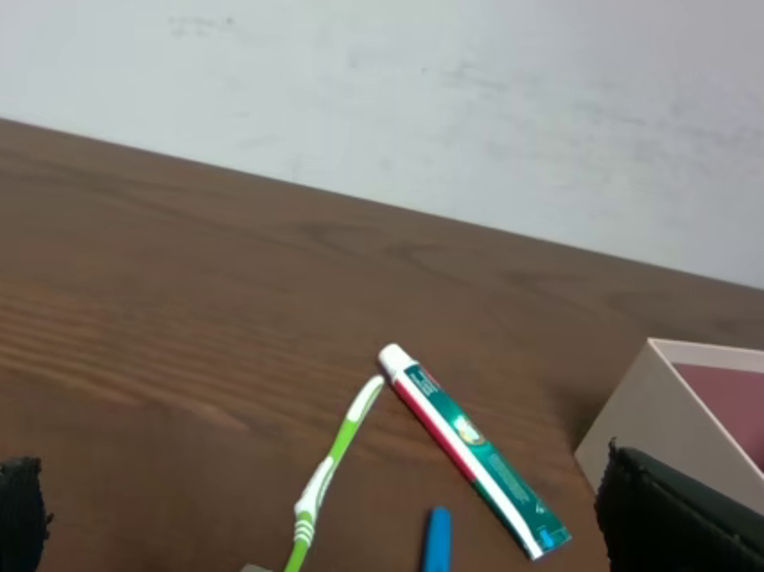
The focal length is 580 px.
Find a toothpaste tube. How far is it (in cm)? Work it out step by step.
Pixel: (508, 494)
Endpoints: (389, 346), (552, 549)
Size in pixels = √((552 - 389)² + (549 - 346)²) = 260 px
Real size ≈ 14.4 cm
Distance = focal length × real size / size in pixels = 580 × 14.4 / 260 = 32.1 cm
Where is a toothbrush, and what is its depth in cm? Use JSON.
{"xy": [309, 506], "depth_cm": 27.7}
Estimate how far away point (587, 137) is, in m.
0.566
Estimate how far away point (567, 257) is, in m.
0.595
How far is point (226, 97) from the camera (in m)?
0.588
